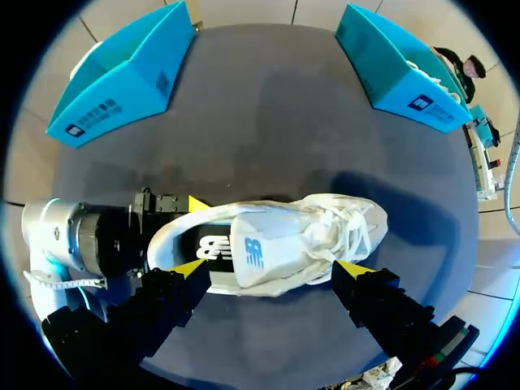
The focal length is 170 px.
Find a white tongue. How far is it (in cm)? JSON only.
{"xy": [268, 244], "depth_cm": 14.2}
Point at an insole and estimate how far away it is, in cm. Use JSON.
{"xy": [206, 241], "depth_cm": 18.5}
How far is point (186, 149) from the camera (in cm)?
23.9
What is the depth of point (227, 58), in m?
0.264
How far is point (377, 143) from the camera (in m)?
0.265
